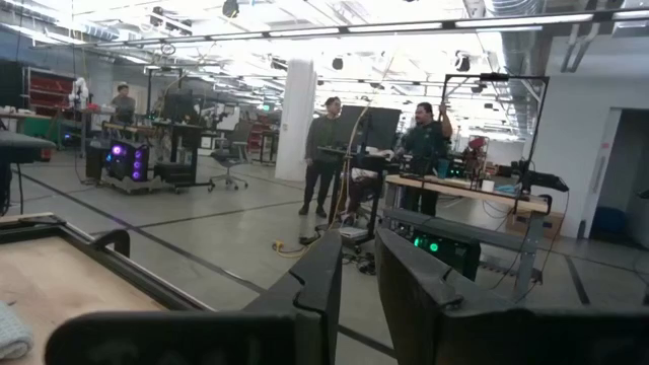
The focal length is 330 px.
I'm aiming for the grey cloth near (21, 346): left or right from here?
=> left
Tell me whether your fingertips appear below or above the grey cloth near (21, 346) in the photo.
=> above
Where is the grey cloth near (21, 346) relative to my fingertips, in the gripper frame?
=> left 32.7 centimetres, down 22.1 centimetres, forward 16.3 centimetres
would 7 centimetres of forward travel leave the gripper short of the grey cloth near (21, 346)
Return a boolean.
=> true
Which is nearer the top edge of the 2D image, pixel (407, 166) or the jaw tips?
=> pixel (407, 166)
